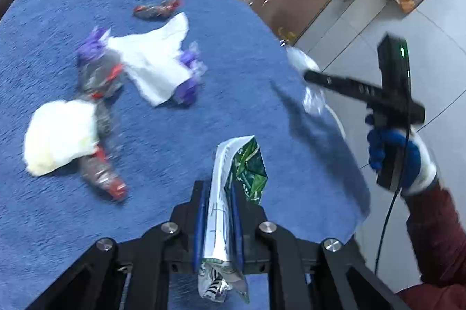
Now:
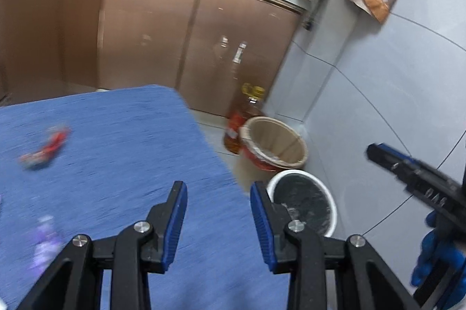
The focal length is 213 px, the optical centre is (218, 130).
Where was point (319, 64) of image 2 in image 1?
[347, 28]
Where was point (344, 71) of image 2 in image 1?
[367, 39]
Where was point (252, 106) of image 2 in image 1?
hidden
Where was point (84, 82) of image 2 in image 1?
out of view
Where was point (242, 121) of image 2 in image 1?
hidden
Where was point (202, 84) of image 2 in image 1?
hidden
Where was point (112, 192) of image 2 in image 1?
[228, 51]
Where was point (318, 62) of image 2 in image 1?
[347, 26]
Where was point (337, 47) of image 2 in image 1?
[365, 20]
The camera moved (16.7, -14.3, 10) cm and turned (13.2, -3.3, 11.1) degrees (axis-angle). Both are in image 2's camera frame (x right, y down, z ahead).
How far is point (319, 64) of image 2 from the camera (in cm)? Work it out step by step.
Match in image 1: (347, 28)
Lens distortion: too large to triangulate
Depth by eye ≈ 74.0 cm
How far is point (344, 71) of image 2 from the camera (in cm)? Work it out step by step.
Match in image 1: (367, 39)
Lens distortion: too large to triangulate
Depth by eye ≈ 67.0 cm
